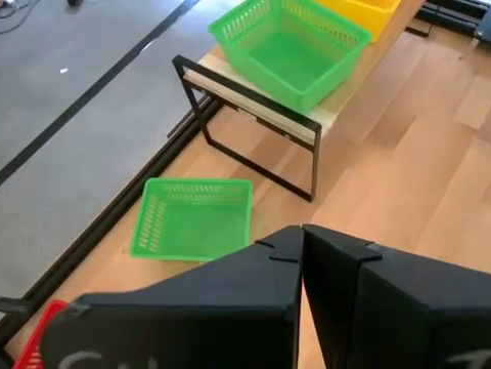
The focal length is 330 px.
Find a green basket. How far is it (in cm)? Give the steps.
Location: (195, 210)
Opposite edges: (138, 216), (248, 222)
Size in the image = √((248 − 138)² + (222 − 216)²) = 110 px
Real size ≈ 15.6 cm
Distance = focal length × real size ÷ size in the image = 330 × 15.6 ÷ 110 = 46.8 cm
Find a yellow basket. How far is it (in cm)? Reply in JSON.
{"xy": [372, 14], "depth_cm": 36.8}
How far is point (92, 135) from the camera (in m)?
1.714
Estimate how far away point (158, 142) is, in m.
1.649
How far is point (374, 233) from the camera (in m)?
0.471
